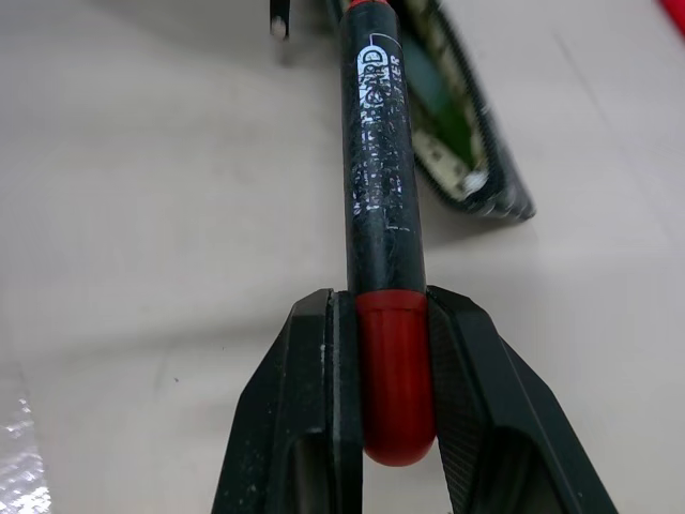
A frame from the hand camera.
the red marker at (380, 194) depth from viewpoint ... 9.7 centimeters
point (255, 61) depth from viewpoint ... 21.8 centimeters
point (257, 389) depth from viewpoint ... 6.5 centimeters
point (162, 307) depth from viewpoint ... 16.0 centimeters
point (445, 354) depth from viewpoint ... 7.3 centimeters
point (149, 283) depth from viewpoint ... 16.2 centimeters
